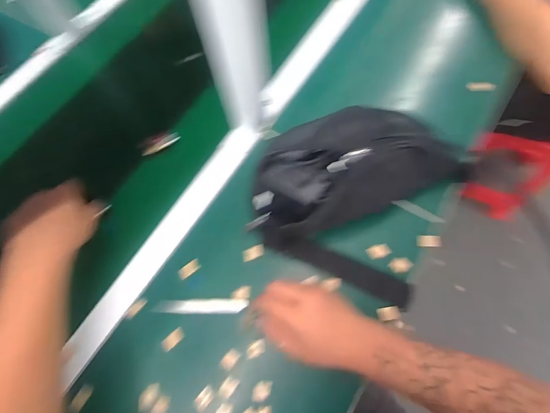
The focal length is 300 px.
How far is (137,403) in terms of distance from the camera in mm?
367

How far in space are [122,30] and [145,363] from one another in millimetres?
617

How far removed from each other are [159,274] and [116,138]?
0.400m

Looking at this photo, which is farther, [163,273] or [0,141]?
[0,141]

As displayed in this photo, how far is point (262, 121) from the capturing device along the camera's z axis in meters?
0.496

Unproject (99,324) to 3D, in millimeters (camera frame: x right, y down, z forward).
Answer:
(-235, 157, 404)

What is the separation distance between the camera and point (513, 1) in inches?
20.78

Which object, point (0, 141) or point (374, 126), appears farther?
point (0, 141)

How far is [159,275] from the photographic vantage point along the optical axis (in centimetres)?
41.4

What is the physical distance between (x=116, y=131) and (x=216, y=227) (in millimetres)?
402

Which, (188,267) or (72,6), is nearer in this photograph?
(188,267)

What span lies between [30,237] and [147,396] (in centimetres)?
22.8

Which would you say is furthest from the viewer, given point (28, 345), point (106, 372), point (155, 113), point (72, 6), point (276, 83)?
point (155, 113)

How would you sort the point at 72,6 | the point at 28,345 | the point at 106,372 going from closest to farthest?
the point at 28,345 < the point at 106,372 < the point at 72,6

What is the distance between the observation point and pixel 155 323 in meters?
0.392

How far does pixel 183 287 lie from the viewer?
41.2 cm

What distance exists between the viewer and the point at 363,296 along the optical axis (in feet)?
1.320

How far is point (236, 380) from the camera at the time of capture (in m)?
0.370

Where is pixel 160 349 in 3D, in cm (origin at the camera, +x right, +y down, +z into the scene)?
(-14.5, 18.1, 38.2)

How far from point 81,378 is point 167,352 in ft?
0.367

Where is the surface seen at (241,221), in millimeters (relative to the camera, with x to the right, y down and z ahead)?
(-49, 21, 440)

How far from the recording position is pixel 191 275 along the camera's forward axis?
41.8cm

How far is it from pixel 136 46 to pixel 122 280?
1.615 ft
